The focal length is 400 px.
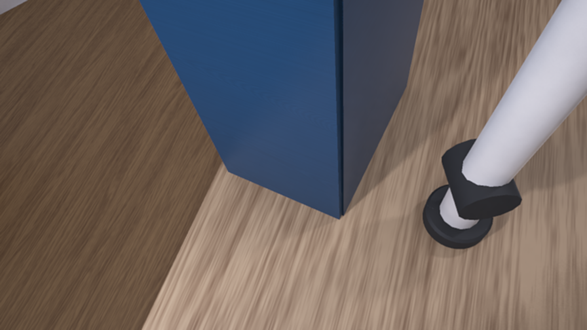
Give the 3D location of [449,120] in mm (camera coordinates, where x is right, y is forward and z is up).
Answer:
(278, 715, 80)

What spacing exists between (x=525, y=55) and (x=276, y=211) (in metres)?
0.565

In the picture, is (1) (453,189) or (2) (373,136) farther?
(2) (373,136)

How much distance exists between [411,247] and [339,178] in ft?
0.599

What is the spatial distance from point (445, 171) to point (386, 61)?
6.32 inches

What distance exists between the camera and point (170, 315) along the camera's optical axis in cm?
59.8

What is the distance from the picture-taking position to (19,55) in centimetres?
237.0

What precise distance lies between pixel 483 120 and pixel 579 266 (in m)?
0.272

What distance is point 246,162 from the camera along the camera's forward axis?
0.632m

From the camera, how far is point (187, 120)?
1.983 meters

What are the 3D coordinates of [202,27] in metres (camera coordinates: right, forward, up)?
(-0.088, 0.388, 0.134)

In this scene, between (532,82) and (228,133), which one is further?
(228,133)

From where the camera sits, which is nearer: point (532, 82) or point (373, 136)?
point (532, 82)

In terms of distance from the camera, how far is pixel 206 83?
479 mm

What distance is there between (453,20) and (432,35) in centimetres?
6.0

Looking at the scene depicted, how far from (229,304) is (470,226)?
36.9cm

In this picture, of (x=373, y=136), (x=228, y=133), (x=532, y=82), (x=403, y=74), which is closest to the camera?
(x=532, y=82)

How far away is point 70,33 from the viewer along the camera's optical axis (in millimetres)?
2418

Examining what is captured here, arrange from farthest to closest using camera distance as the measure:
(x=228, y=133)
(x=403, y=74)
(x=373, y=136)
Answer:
(x=403, y=74), (x=373, y=136), (x=228, y=133)

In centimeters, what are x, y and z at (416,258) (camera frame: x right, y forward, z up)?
(18.4, 59.9, -14.1)

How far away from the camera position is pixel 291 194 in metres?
0.650

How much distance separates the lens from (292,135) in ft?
1.584

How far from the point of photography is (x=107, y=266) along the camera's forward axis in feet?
5.392
